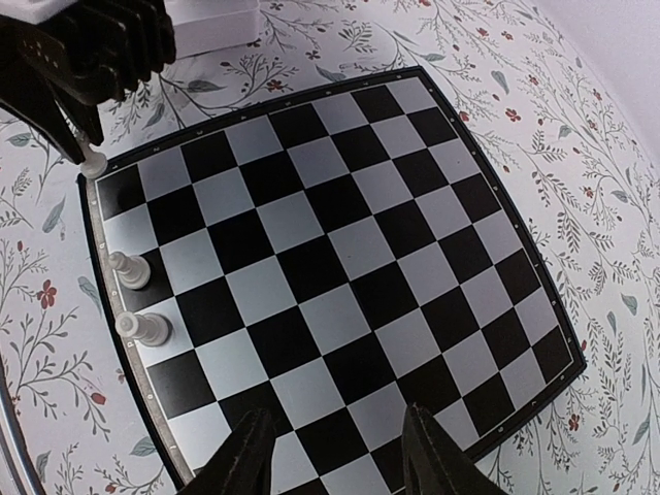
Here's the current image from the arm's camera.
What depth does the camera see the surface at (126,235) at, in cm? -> 18.9 cm.
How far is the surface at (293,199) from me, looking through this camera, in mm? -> 211 mm.
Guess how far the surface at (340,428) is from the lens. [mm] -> 175 mm.
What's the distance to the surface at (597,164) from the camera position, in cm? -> 29.4 cm.
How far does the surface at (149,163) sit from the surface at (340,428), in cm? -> 20.0 cm.
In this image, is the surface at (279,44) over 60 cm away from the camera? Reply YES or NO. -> NO.
